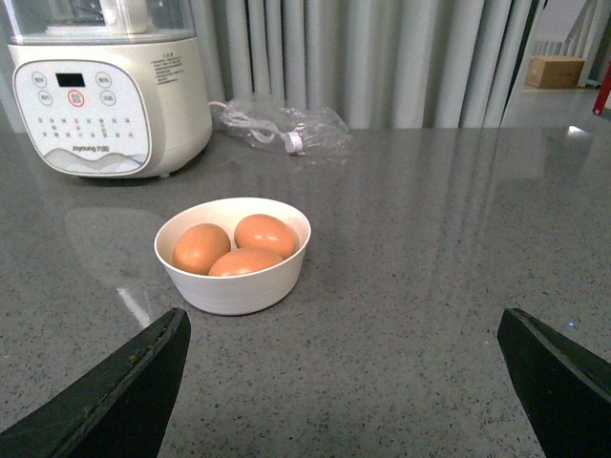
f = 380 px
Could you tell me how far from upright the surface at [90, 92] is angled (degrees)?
3°.
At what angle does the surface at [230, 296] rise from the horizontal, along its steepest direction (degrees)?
75°.
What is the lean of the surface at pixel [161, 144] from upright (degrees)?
9°.
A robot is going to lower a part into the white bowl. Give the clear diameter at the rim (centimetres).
10.8 cm.
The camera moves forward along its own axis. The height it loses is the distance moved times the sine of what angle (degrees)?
30°.
